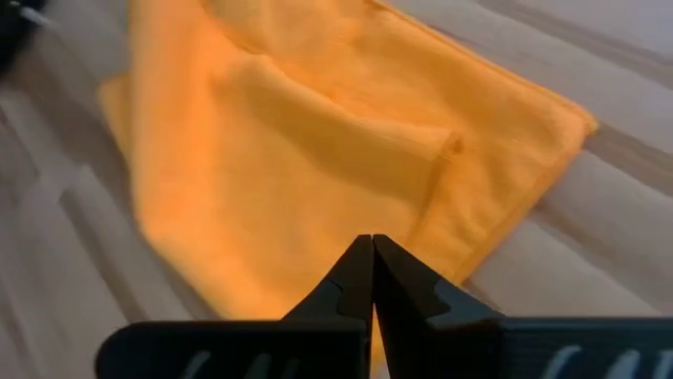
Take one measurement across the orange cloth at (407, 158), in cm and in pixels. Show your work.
True span ≈ 27.5 cm
Opposite edges: (126, 158), (571, 158)
Apparent span = 571 - 126 = 445 px
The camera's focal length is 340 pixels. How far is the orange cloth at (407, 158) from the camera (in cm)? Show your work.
Distance from the camera = focal length · true span / apparent span = 340 · 27.5 / 445 = 21.0 cm
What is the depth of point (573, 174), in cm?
16.4
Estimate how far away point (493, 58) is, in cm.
18.9
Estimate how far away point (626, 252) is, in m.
0.151
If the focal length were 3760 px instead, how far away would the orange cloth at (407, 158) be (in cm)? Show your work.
Distance from the camera = focal length · true span / apparent span = 3760 · 27.5 / 445 = 232.4 cm
